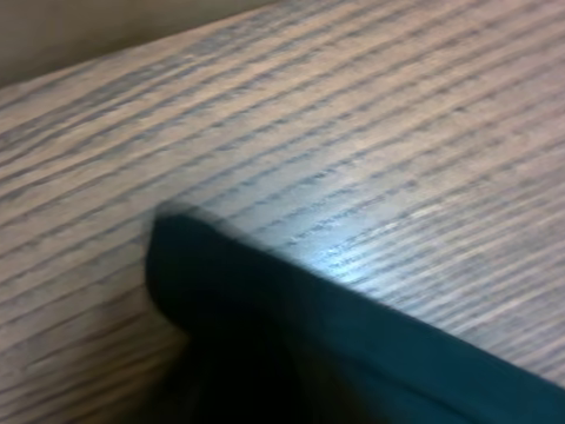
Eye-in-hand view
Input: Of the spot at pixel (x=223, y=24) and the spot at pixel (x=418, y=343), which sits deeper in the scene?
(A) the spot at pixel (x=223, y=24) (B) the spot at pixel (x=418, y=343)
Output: (A) the spot at pixel (x=223, y=24)
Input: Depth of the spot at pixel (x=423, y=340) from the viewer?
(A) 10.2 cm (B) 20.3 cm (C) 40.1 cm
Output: (A) 10.2 cm
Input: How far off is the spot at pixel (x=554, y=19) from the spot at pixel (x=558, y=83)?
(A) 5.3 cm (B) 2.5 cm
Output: (B) 2.5 cm
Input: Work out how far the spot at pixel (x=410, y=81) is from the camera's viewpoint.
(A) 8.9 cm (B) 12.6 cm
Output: (B) 12.6 cm
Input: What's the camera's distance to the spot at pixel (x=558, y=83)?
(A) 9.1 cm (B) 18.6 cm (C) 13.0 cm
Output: (C) 13.0 cm
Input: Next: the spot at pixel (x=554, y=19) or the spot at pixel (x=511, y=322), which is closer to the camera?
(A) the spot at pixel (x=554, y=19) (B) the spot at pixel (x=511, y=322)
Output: (B) the spot at pixel (x=511, y=322)
